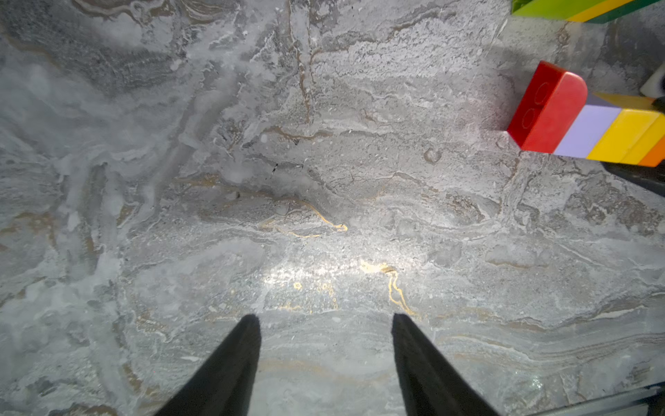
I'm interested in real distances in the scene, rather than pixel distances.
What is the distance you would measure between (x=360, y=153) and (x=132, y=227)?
0.513 feet

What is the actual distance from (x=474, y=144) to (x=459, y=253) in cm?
8.4

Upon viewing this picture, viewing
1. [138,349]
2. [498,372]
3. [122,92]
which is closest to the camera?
[122,92]

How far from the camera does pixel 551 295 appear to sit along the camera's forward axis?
218mm

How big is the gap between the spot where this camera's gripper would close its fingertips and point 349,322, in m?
0.102

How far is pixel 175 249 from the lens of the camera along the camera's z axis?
0.154 metres

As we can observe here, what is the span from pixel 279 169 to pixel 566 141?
0.195 meters

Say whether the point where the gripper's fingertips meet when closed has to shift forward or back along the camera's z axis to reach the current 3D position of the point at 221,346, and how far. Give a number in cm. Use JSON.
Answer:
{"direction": "back", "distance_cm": 2.0}

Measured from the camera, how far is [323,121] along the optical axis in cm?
15.8

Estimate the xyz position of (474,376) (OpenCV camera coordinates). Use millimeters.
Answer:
(138, 158, 218)

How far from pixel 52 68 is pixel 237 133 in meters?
0.102

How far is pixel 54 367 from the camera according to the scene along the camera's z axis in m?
0.152

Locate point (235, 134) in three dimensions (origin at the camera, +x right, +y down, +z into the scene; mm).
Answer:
(-60, -38, 150)

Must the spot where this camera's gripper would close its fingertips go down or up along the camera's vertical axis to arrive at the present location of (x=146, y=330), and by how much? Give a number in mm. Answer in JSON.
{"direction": "down", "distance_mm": 35}

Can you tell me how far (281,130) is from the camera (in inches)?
6.09

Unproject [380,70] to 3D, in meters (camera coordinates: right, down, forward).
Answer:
(0.037, -0.082, 0.160)

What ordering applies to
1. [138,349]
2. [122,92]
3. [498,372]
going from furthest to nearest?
[498,372] > [138,349] > [122,92]

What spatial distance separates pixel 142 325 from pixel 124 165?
0.331ft

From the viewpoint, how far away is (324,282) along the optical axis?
0.579 ft

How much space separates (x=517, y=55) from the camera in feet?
0.578

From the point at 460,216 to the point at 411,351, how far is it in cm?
14.1

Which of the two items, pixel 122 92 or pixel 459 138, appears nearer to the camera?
pixel 122 92

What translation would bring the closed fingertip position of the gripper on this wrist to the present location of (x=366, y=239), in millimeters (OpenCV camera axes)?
(30, -21, 82)

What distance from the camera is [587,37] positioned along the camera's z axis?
7.26 inches

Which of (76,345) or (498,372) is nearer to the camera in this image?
(76,345)

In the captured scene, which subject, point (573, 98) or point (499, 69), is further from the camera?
point (499, 69)

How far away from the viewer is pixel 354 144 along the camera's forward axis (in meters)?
0.165
